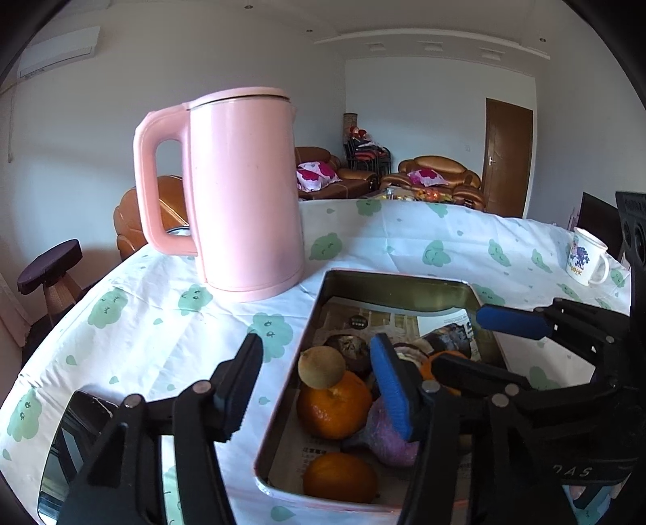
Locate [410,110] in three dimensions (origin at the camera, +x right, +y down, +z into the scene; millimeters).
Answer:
(1637, -2882, 3354)

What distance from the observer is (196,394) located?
71 millimetres

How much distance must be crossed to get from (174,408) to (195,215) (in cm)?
22.0

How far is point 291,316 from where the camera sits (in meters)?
0.25

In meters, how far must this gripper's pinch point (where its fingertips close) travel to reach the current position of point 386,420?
0.06

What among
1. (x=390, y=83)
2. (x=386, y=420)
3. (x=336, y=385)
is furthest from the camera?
(x=390, y=83)

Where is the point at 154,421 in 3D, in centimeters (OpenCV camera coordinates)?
(-5.6, 5.0, 6.1)

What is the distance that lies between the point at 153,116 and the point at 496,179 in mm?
4575

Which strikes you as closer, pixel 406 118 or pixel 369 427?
pixel 369 427

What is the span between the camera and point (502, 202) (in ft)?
10.48

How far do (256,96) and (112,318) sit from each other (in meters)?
0.28

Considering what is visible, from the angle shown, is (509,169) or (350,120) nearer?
(509,169)

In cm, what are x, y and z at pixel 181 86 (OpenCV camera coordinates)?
(-131.4, -185.4, 159.6)

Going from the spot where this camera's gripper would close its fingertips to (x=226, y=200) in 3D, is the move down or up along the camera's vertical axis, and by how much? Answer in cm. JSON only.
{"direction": "up", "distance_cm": 10.9}

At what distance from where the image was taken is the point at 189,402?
0.219 ft

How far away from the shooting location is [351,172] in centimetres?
339.1

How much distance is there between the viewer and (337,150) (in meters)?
4.09

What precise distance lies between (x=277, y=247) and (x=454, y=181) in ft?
12.35

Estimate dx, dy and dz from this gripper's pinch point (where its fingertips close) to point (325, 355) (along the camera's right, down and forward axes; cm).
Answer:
(0.6, 0.9, 0.3)

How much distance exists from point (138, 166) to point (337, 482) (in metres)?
0.29

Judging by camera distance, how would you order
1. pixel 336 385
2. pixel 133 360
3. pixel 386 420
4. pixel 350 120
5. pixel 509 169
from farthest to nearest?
1. pixel 350 120
2. pixel 509 169
3. pixel 133 360
4. pixel 336 385
5. pixel 386 420

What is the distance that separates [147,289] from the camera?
266 mm

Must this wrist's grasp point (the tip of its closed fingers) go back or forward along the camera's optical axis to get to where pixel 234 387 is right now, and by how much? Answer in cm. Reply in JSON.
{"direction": "back", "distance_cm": 5.3}

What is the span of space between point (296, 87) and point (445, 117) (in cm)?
247.0

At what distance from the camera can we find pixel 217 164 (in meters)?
0.20

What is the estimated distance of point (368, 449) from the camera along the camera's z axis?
11.9cm
